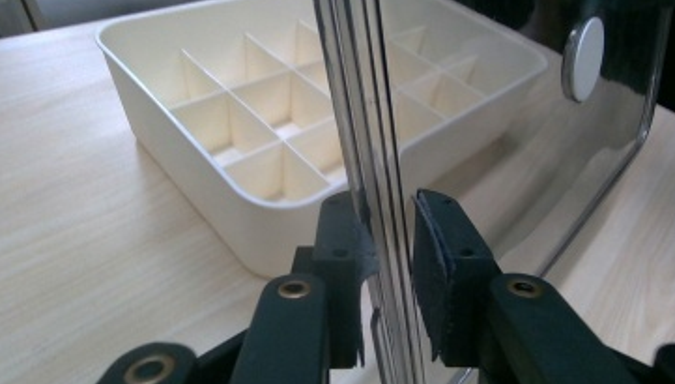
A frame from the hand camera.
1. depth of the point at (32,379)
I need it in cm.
19.3 centimetres.
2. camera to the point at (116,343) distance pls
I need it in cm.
20.8 centimetres.
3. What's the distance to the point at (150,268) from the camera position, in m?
0.239 metres.
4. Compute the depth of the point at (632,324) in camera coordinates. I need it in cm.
25.9 centimetres.
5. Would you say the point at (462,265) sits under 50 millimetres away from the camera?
No.
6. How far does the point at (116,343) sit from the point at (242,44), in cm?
24.6 centimetres.
